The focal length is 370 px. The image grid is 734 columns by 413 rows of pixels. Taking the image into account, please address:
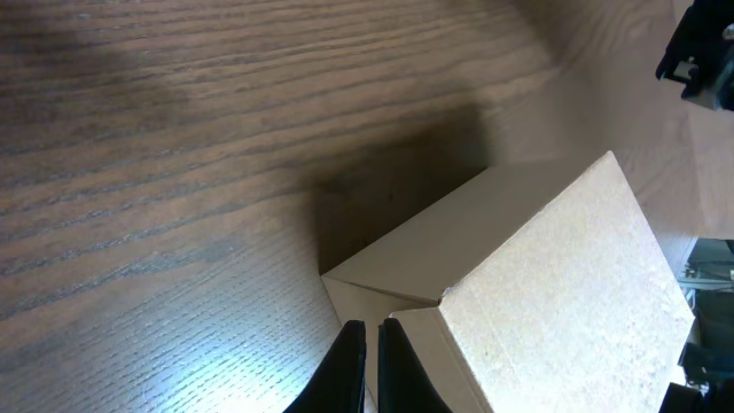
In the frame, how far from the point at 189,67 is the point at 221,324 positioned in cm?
13.4

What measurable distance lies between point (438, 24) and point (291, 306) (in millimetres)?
246

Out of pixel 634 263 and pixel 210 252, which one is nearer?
pixel 210 252

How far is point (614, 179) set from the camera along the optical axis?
23.7 centimetres

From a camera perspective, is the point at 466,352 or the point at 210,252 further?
the point at 210,252

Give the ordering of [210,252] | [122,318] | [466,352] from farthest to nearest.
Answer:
[210,252] → [122,318] → [466,352]

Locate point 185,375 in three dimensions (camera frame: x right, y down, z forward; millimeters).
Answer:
(-92, 84, 185)

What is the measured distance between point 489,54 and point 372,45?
0.140 meters

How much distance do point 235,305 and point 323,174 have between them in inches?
3.63

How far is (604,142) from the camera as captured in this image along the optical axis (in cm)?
49.7

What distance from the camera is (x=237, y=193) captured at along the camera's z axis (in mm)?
203

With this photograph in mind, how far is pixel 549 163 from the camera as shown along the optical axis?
0.265m

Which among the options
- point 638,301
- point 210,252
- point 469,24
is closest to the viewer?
point 210,252

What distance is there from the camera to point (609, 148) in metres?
0.505

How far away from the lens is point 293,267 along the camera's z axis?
222 millimetres

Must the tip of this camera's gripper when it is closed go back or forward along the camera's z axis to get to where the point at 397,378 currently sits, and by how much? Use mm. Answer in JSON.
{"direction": "back", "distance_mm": 31}

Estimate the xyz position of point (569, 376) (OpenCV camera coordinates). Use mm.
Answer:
(98, 83, 182)

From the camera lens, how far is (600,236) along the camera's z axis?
21.8 cm

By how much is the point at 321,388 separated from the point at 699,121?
0.983m

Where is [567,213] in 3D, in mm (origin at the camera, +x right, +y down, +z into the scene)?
(108, 3, 203)

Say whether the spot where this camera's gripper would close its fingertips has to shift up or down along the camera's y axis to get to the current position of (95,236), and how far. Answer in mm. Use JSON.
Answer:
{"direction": "up", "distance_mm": 21}

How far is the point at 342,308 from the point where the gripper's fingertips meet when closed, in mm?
131

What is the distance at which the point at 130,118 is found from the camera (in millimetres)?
173

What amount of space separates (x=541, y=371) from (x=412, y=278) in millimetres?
74

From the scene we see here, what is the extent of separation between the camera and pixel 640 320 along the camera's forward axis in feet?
0.751

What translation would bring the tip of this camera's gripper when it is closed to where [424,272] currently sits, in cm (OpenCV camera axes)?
(2.7, -0.3, 8.0)

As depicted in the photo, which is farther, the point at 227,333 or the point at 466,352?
the point at 227,333
